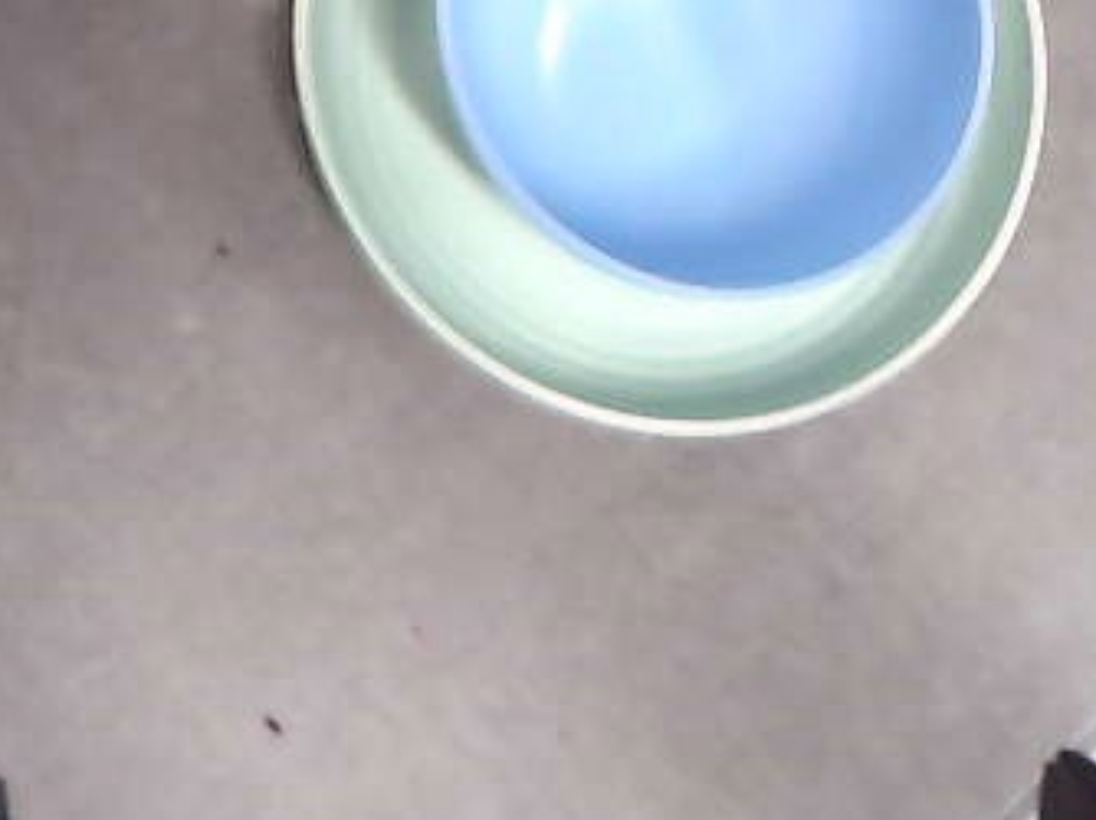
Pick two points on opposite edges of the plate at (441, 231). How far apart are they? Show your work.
Real size ≈ 20.4 cm
Opposite edges: (293, 54), (1045, 54)
Apparent size = 1045 - 293 = 752 px
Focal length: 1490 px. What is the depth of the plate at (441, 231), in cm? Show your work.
Distance = focal length × real size / apparent size = 1490 × 20.4 / 752 = 40.4 cm
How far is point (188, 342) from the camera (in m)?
0.382
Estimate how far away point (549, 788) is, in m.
0.388
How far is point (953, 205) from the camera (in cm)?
41.4
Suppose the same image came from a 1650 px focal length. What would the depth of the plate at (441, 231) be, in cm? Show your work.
Distance = focal length × real size / apparent size = 1650 × 20.4 / 752 = 44.8 cm
